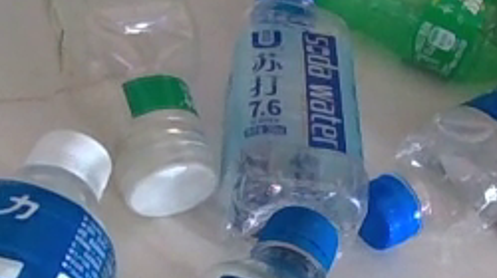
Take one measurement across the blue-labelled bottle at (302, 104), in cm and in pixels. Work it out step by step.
True size ≈ 5.5 cm
Opposite edges: (227, 103), (356, 105)
Size in the image = sqrt((356 - 227)^2 + (105 - 103)^2) = 129 px
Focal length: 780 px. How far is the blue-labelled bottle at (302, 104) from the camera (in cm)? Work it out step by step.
Depth = focal length * true size / size in the image = 780 * 5.5 / 129 = 33.3 cm
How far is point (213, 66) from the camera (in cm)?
40.7
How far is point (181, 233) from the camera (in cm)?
33.0
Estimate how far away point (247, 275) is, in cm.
26.2
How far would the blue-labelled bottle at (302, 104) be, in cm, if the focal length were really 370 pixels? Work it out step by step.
Depth = focal length * true size / size in the image = 370 * 5.5 / 129 = 15.8 cm
